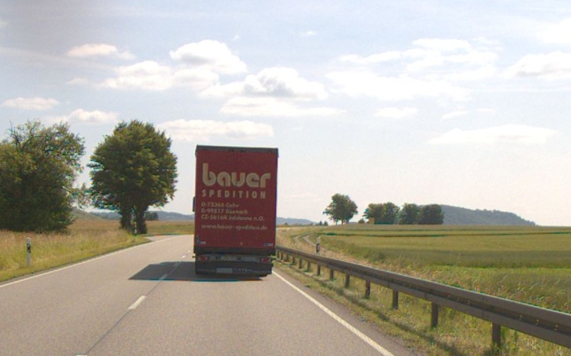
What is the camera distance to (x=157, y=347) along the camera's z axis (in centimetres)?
1445

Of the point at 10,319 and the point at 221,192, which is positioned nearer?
the point at 10,319

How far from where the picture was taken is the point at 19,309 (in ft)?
68.1

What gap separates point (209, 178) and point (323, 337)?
60.4 ft

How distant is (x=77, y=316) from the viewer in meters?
19.3

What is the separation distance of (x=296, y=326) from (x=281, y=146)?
55.5 ft

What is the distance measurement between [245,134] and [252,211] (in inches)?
87.8

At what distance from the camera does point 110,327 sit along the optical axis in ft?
56.5

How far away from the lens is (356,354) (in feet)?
46.4

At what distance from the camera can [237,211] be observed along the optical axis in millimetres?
34539

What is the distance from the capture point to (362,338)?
1648 cm

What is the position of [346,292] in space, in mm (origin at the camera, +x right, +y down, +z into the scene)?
(1481, 2660, 27728)

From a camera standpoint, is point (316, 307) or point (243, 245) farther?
point (243, 245)

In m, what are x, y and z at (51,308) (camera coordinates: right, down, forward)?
(-4.34, 2.30, 20.89)

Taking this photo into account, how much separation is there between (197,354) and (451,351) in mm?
3184

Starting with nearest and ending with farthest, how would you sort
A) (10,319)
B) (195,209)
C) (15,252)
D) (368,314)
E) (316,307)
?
(10,319)
(368,314)
(316,307)
(195,209)
(15,252)

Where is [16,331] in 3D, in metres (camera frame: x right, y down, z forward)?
(-3.92, 2.13, 16.42)

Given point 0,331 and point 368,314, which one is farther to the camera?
point 368,314

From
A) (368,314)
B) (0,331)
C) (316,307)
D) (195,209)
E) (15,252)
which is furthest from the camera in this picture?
(15,252)

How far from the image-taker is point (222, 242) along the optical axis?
34.5 meters

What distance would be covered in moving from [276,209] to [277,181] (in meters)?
0.78

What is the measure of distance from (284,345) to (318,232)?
2302 centimetres

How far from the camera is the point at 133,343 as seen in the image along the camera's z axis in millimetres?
14896
